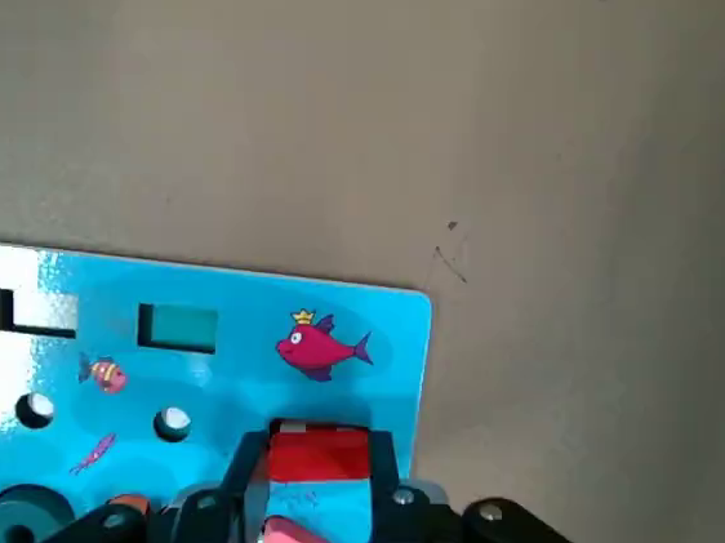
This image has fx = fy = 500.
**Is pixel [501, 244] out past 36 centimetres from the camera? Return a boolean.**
false

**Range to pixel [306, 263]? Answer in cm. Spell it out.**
seventeen centimetres

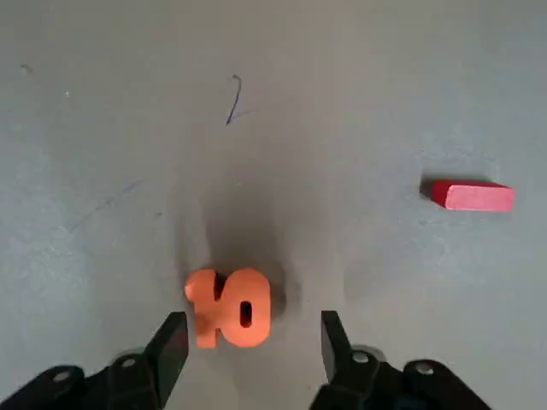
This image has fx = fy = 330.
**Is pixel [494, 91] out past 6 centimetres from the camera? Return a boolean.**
true

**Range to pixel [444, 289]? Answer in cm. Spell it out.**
seventeen centimetres

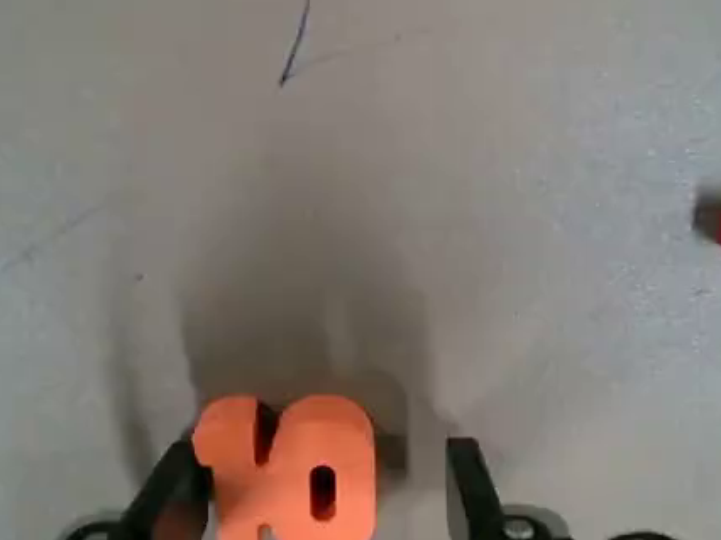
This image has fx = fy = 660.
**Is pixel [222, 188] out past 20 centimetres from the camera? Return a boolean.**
false

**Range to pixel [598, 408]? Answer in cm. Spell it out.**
sixteen centimetres

